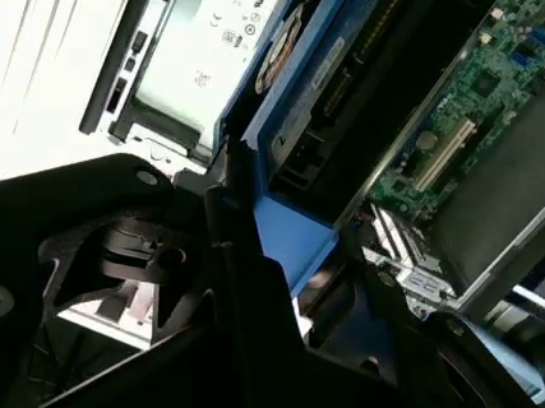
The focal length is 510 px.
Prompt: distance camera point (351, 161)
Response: Around 12.9 cm.

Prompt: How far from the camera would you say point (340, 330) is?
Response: Around 12.0 cm.

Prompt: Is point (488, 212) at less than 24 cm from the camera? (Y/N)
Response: N.

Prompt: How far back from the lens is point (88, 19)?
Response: Around 32.0 cm.

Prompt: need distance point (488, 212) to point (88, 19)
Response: Around 36.9 cm.

